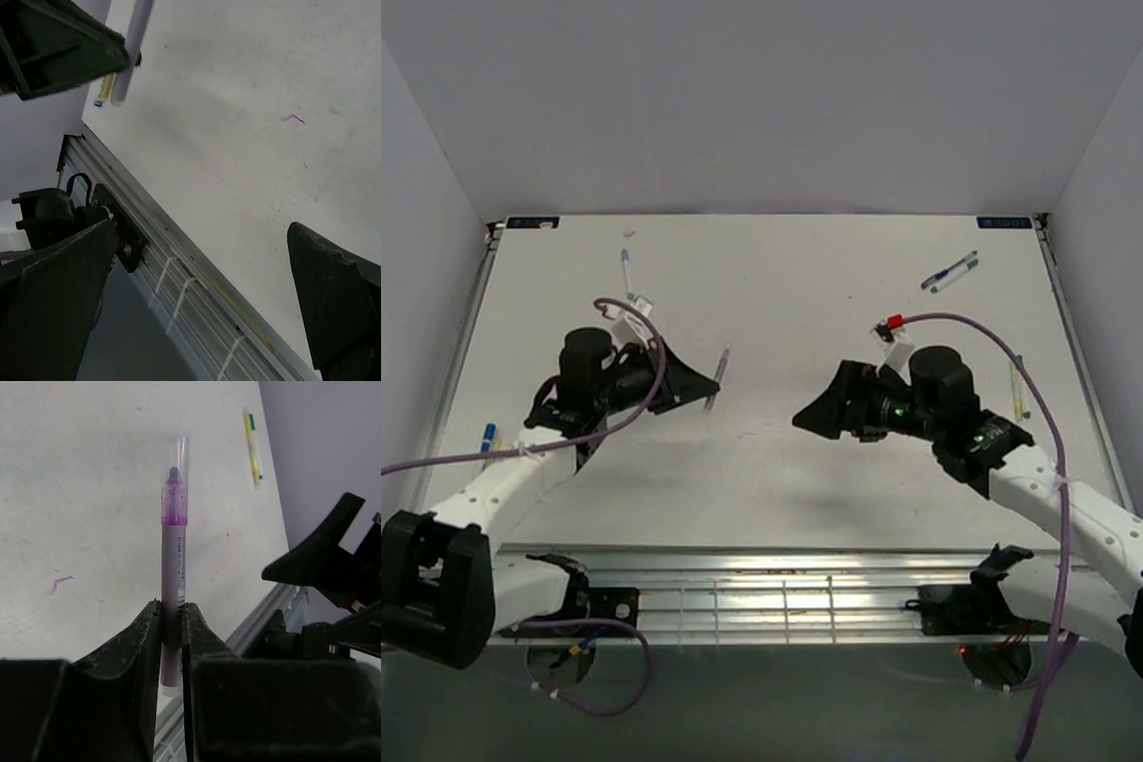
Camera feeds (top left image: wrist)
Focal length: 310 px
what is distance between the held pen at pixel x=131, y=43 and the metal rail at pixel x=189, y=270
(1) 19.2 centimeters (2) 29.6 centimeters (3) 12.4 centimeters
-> 2
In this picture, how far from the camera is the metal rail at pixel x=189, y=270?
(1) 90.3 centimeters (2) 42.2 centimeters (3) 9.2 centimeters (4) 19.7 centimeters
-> 2
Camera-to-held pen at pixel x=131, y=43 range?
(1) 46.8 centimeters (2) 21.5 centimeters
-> 2
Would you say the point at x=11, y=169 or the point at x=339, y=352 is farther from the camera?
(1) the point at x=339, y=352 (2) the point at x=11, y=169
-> 2
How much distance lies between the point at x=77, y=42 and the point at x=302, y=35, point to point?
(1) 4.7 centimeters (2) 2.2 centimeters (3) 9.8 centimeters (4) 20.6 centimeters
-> 4
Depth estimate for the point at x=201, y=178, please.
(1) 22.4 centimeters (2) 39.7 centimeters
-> 2
